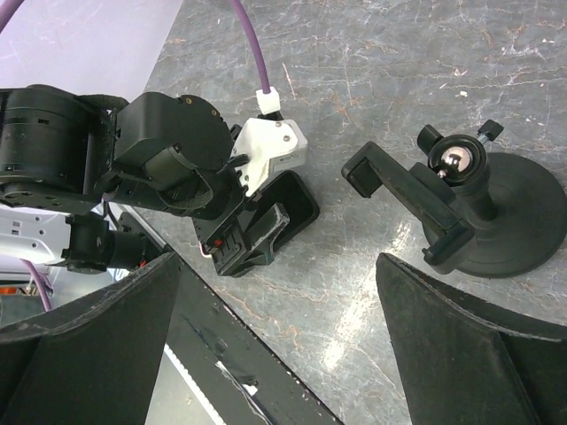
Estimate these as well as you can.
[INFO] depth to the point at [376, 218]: 37cm
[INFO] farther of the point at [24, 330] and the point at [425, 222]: the point at [425, 222]
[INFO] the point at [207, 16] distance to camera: 63cm
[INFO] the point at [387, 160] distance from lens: 18cm
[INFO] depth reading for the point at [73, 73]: 67cm
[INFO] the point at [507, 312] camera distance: 8cm
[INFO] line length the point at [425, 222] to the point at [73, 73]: 75cm
